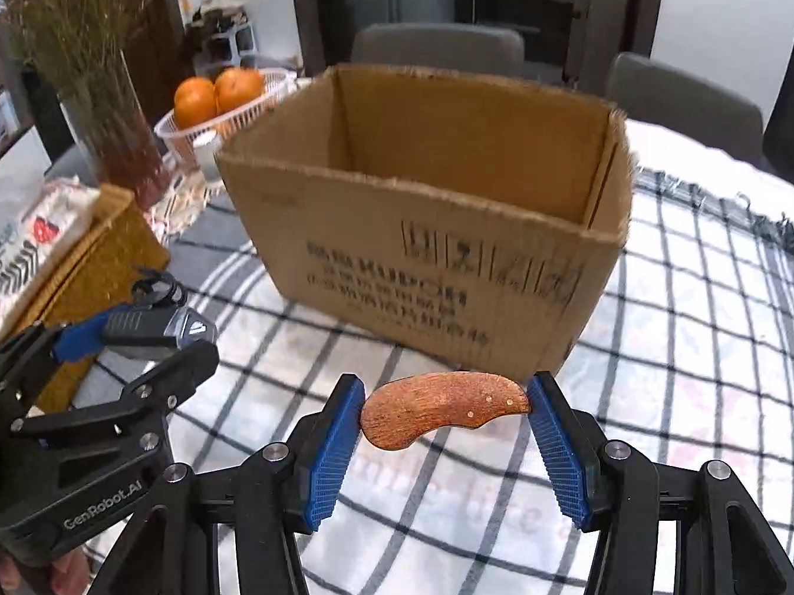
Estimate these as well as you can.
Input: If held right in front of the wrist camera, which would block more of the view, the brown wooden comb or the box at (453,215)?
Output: the box
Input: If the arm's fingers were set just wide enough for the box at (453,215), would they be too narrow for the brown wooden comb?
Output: no
